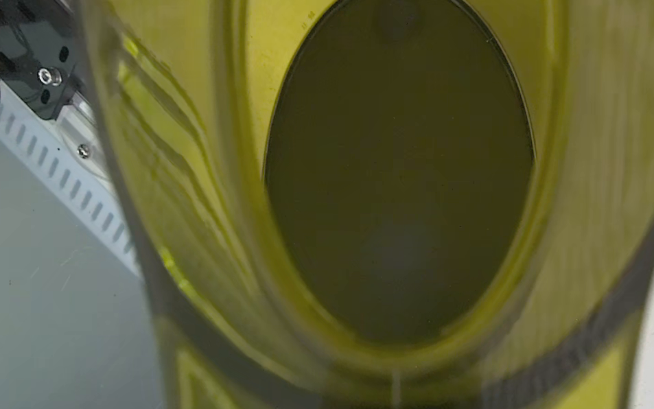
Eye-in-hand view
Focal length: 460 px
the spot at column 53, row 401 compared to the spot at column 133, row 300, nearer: the spot at column 133, row 300
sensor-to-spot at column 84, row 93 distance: 33.5 cm
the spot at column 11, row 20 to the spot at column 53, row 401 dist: 31.0 cm
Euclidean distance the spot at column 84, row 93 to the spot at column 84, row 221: 9.1 cm
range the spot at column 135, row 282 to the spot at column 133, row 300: 1.7 cm
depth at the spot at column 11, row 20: 32.4 cm
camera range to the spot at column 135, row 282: 36.9 cm
